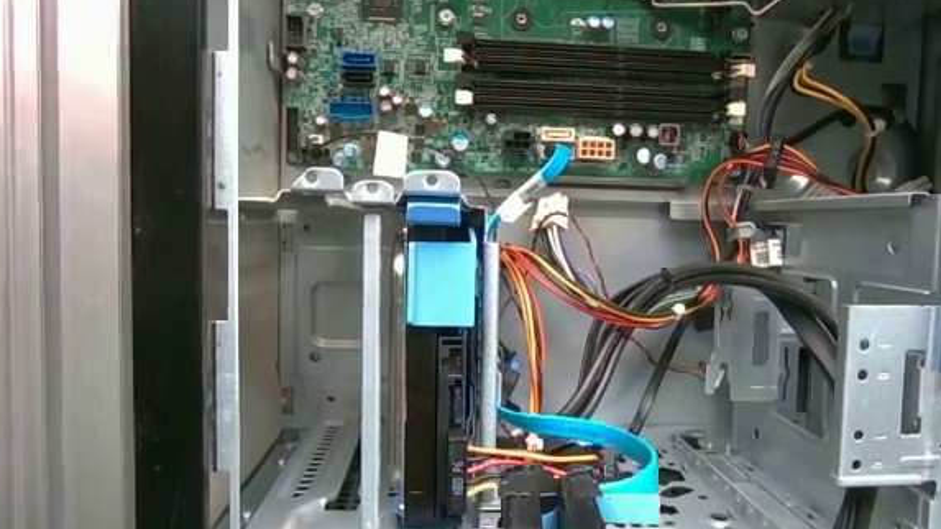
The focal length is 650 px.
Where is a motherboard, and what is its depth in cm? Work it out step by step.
Pixel: (473, 17)
Endpoints: (286, 9), (751, 24)
Size in the image = √((751 − 286)² + (24 − 9)²) = 465 px
Physical size ≈ 25.1 cm
Depth = focal length × physical size ÷ size in the image = 650 × 25.1 ÷ 465 = 35.1 cm
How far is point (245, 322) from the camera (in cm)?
27.6
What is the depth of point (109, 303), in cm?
35.4
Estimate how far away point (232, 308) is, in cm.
19.1
